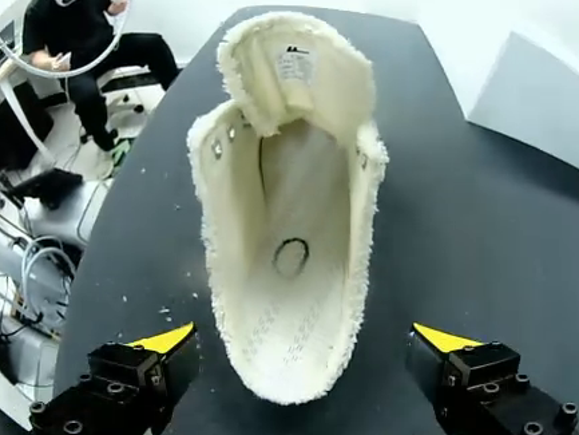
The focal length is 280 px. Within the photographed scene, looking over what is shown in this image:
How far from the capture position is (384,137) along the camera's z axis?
268 millimetres

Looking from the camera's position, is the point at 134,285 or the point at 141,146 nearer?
the point at 134,285

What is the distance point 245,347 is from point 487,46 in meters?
0.38

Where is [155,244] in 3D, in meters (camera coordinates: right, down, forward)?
(-0.107, 0.020, 0.207)

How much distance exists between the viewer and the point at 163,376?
7.5 cm

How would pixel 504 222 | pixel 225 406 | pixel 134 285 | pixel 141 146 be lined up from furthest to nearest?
1. pixel 141 146
2. pixel 504 222
3. pixel 134 285
4. pixel 225 406

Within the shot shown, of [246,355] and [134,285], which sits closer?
[246,355]

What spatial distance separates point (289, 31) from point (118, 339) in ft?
0.76

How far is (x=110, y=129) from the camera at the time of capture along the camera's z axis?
1.38 metres

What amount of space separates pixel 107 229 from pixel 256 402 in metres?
0.19

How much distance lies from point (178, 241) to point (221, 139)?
0.337 feet

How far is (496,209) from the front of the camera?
226 millimetres

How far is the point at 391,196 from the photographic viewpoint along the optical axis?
0.23 meters

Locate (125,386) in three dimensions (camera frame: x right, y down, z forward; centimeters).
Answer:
(-4.8, 4.7, 6.0)

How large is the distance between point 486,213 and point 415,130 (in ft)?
0.38

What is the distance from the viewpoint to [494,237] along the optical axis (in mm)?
210

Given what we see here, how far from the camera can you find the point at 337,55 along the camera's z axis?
124 millimetres

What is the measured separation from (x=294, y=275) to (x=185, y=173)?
0.14 m

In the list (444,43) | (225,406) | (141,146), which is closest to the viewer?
(225,406)

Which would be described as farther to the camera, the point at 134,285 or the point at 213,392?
the point at 134,285

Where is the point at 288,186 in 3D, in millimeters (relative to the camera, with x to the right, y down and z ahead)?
(-1, -25, 224)

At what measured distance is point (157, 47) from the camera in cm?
96.4

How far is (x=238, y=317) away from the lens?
148 mm
